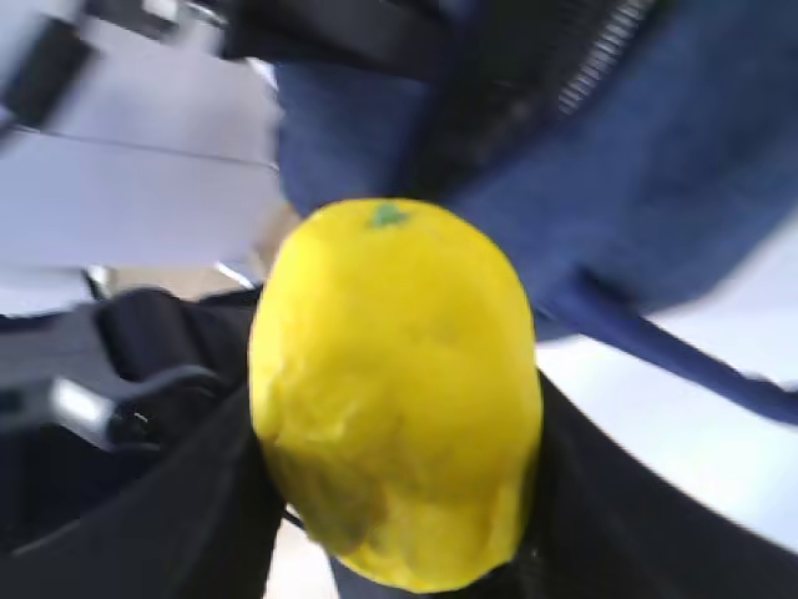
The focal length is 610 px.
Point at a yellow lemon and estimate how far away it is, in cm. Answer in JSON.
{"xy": [397, 411], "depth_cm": 8.1}
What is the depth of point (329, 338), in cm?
8.1
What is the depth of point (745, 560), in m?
0.061
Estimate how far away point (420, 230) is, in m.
0.088
